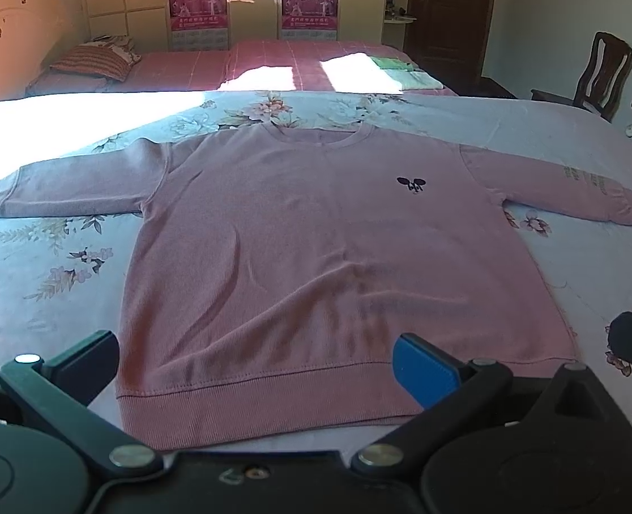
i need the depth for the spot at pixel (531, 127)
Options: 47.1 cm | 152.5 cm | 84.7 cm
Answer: 84.7 cm
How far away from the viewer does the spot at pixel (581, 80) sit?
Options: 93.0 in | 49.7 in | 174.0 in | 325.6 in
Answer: 93.0 in
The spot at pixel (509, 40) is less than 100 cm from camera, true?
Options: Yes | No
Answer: No
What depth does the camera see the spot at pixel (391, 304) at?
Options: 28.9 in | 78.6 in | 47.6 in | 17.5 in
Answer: 17.5 in
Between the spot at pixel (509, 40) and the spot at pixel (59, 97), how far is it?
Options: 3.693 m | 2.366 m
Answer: 3.693 m
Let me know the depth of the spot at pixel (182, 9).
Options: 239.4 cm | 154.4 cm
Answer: 239.4 cm
